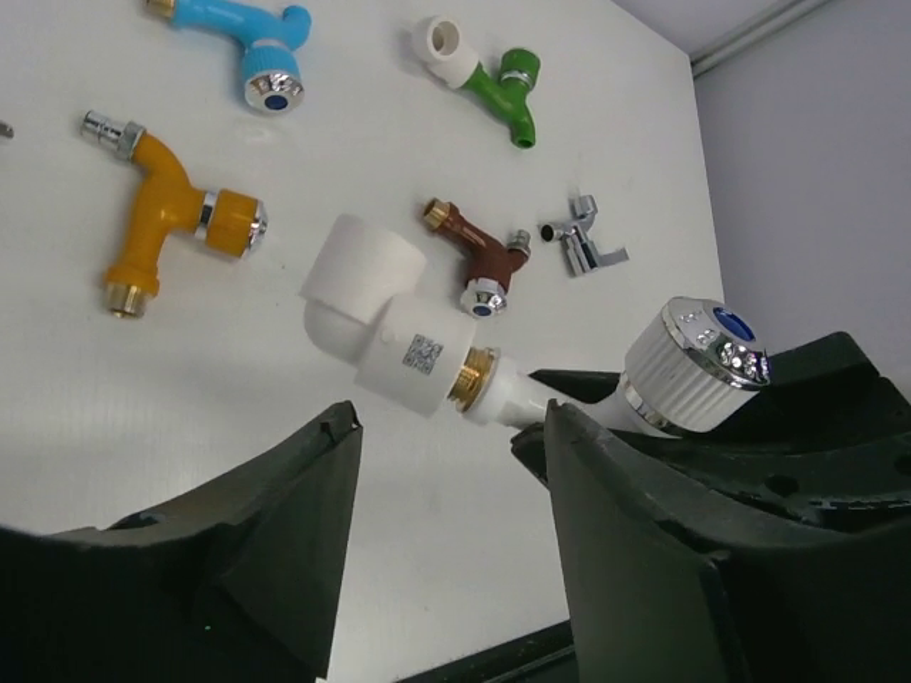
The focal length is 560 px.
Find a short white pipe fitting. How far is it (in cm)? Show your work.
Location: (437, 41)
Opposite edges: (427, 67), (460, 34)
Span in the image = √((460 − 427)² + (67 − 34)²) = 47 px
Physical span ≈ 3.7 cm
Depth = focal length × physical span ÷ span in the image = 560 × 3.7 ÷ 47 = 44.1 cm
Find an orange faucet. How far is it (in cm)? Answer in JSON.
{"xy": [225, 219], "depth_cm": 32.2}
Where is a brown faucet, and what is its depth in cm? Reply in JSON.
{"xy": [494, 259], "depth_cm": 46.0}
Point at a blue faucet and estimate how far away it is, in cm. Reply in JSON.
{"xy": [271, 39], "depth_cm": 36.4}
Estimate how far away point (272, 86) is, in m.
0.358
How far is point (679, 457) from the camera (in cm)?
17.8
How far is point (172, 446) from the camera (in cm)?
31.7
